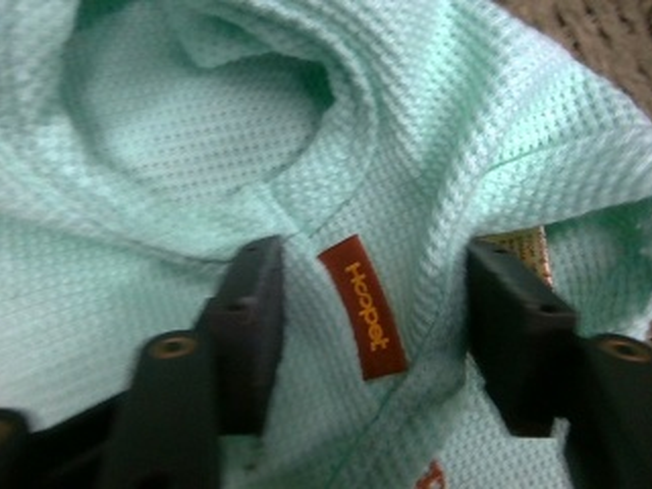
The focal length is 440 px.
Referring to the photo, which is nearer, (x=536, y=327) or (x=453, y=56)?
(x=536, y=327)

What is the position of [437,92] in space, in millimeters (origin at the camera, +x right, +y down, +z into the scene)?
(23, -31, 91)

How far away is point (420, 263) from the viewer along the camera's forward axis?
89 millimetres

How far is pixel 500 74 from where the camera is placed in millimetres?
86

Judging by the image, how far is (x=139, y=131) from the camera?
0.092 m

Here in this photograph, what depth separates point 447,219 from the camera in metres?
0.088

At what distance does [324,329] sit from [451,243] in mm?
32

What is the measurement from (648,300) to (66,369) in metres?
0.120

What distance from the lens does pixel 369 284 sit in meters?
0.092

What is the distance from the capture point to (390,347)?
91 millimetres

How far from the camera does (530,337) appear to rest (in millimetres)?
67

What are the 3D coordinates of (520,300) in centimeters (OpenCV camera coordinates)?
(3.1, 0.9, 7.0)

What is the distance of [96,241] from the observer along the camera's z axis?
0.090 m

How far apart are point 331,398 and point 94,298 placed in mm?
53

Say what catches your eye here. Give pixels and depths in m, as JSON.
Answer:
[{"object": "mint green waffle-weave cloth", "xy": [206, 131], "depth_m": 0.093}, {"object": "red label", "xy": [363, 306], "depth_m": 0.092}]

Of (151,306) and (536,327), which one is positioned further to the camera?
(151,306)
